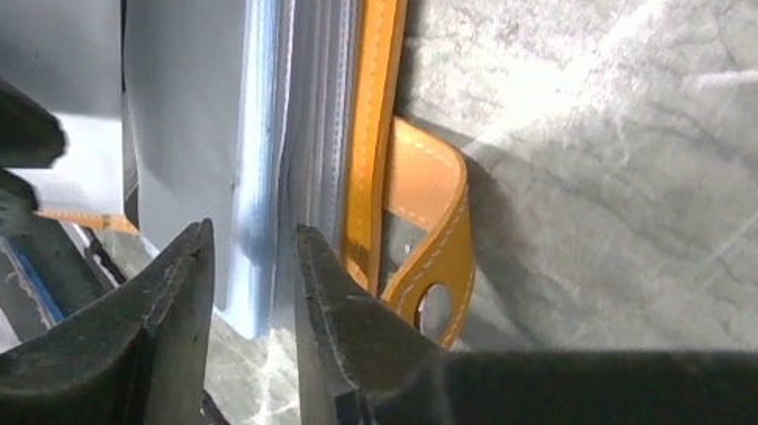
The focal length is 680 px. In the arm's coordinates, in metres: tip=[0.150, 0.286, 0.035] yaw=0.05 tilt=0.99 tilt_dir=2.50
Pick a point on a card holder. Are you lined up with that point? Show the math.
Card holder: pixel (405, 171)
Spot straight below the gripper: (253, 237)
Offset right in the picture ≈ 0.025 m
Offset up in the picture ≈ 0.017 m
Picture right, in the arm's axes = (cos(yaw), sin(yaw)) = (cos(0.05), sin(0.05)) = (0.999, 0.050)
Picture up, in the arm's axes = (-sin(yaw), cos(yaw)) = (-0.050, 0.999)
Move = offset right * picture right + offset up * picture up = 0.025 * (0.999, 0.050) + 0.017 * (-0.050, 0.999) = (0.024, 0.018) m
Goal = tip + move = (0.150, 0.286) + (0.024, 0.018) = (0.174, 0.304) m
Distance to move = sqrt(0.024^2 + 0.018^2) = 0.030 m
Lined up (within 0.02 m)? 0.030 >= 0.02, so no
